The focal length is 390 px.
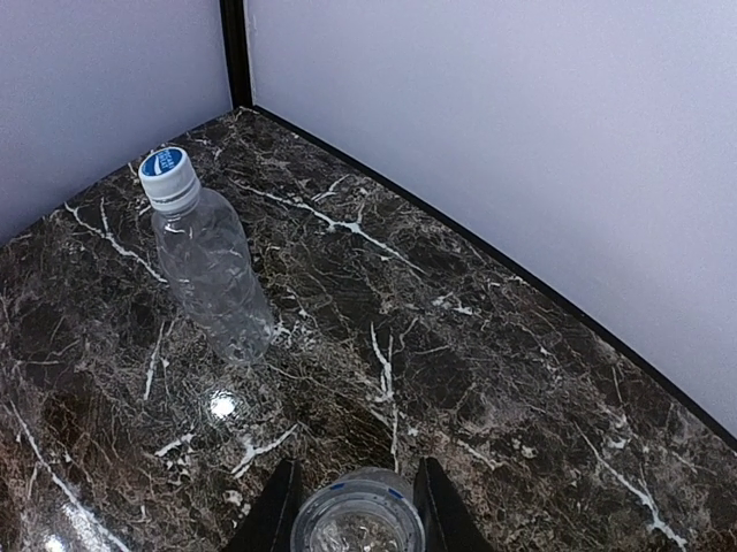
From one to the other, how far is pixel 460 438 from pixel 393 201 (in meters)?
0.299

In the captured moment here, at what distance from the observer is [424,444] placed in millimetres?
314

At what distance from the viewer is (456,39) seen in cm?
35.0

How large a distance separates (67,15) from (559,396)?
759mm

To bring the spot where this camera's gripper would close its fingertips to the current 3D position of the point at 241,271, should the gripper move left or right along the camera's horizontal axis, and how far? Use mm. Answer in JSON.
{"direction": "left", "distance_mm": 78}

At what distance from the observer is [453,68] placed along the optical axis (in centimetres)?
37.6

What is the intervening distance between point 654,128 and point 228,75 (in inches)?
26.14

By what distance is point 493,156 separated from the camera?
0.408 meters

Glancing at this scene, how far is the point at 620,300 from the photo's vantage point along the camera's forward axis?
37.9 cm

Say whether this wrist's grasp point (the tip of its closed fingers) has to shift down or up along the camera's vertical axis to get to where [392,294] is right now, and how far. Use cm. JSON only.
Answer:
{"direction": "up", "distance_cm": 3.3}

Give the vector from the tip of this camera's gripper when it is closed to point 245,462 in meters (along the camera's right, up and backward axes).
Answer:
(-0.093, -0.102, -0.200)

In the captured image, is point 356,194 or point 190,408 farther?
point 356,194

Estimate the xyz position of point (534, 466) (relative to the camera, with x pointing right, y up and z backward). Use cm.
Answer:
(15.9, -16.9, -30.1)

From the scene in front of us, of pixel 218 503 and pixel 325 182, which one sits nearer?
pixel 218 503

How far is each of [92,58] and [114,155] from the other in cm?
17.4

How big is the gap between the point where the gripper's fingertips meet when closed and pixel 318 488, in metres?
0.228

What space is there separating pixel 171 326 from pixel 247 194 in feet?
0.667

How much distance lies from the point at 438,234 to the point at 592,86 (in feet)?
0.809

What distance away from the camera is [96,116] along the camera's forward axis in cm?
48.3

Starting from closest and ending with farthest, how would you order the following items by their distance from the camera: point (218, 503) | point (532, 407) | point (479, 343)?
point (218, 503) → point (532, 407) → point (479, 343)

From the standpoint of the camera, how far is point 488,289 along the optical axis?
419 mm

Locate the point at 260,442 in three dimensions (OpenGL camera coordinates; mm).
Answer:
(-82, -139, -306)

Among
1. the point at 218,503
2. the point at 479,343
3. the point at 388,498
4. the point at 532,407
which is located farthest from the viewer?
the point at 479,343

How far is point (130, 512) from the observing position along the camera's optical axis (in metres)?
0.253

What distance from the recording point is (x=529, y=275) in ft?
1.493

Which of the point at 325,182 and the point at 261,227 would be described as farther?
the point at 325,182

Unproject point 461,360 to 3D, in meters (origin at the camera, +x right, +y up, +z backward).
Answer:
(0.100, -0.080, -0.365)
